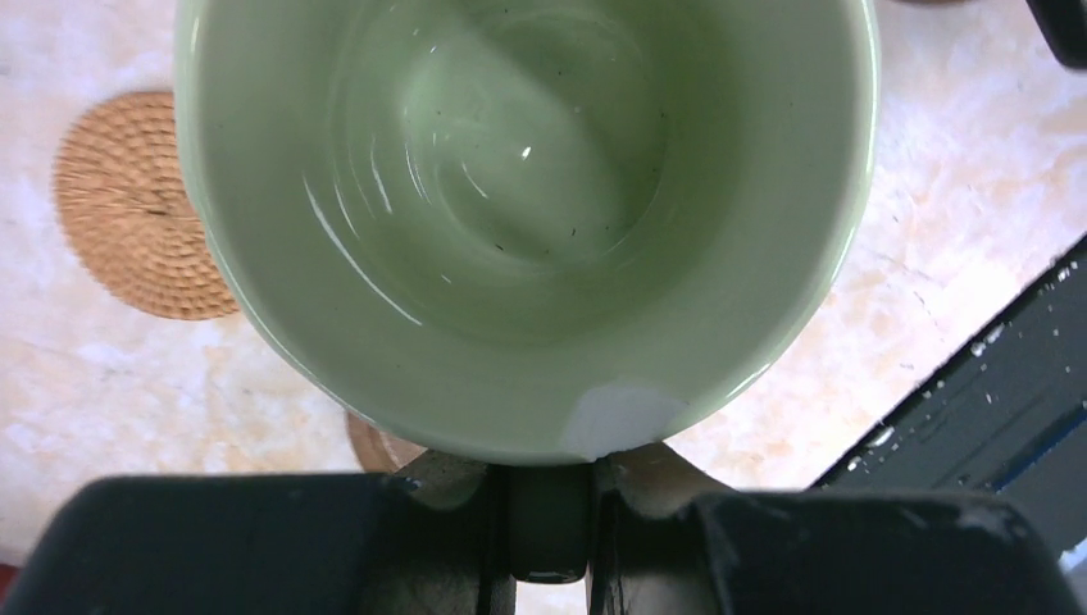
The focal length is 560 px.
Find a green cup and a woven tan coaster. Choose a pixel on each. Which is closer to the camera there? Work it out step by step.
Green cup: at (526, 218), depth ≈ 14.7 cm
Woven tan coaster: at (135, 213), depth ≈ 23.6 cm
Compare the depths: 14.7 < 23.6
Closer to the camera: green cup
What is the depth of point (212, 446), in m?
0.273
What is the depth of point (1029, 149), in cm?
22.9
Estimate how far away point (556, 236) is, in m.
0.148
